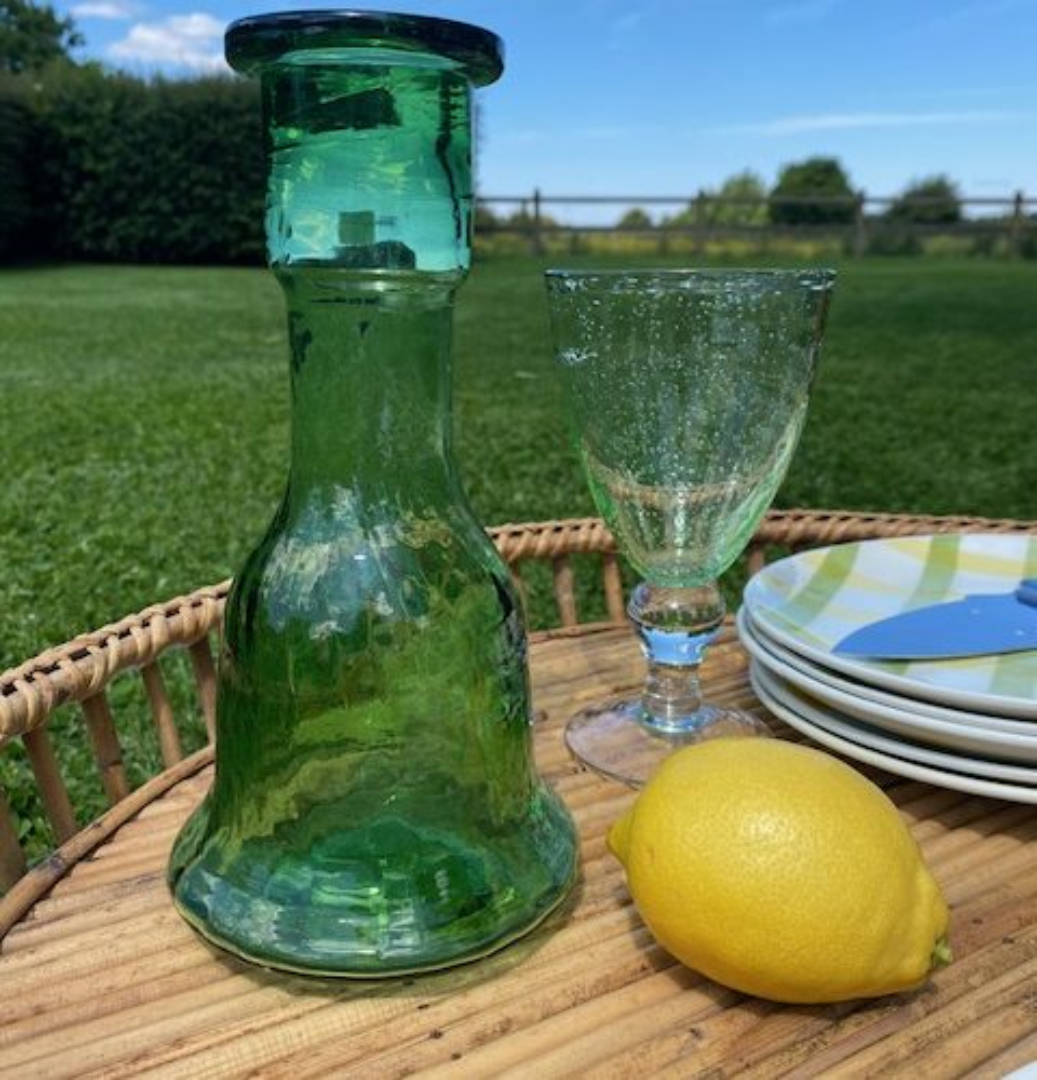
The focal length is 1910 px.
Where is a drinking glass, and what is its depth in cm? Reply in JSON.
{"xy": [681, 461], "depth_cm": 59.3}
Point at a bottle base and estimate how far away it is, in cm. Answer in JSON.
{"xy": [372, 895], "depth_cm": 50.0}
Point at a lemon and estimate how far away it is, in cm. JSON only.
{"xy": [783, 873], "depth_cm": 46.8}
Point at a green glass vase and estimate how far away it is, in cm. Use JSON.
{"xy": [370, 549], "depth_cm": 50.4}
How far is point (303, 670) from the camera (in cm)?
50.8
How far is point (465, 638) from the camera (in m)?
0.513
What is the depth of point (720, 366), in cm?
57.2
